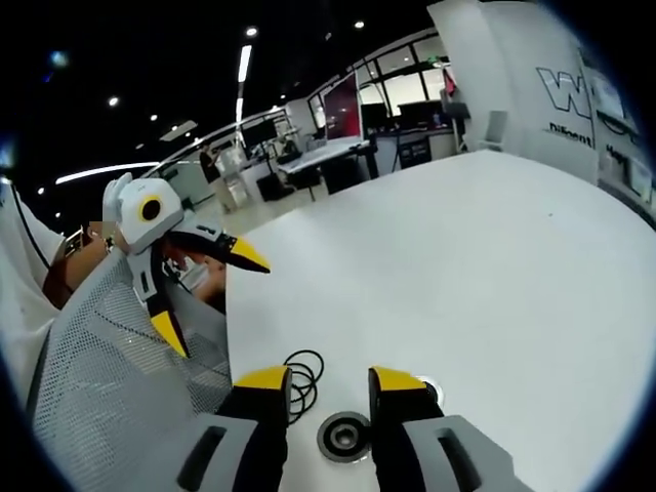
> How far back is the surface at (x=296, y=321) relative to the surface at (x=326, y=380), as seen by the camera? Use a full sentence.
The depth of the surface at (x=296, y=321) exceeds that of the surface at (x=326, y=380) by 70 mm.
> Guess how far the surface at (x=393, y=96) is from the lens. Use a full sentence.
The distance between the lens and the surface at (x=393, y=96) is 2789 mm.
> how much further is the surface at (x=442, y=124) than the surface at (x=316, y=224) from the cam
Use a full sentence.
Relative to the surface at (x=316, y=224), the surface at (x=442, y=124) is further back by 1359 mm.
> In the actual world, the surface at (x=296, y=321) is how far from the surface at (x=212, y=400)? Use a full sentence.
Measured in 3D, the distance from the surface at (x=296, y=321) to the surface at (x=212, y=400) is 139 mm.
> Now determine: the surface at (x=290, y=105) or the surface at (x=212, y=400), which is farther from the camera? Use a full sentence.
Looking at the surface at (x=290, y=105) and the surface at (x=212, y=400), the one further back is the surface at (x=290, y=105).
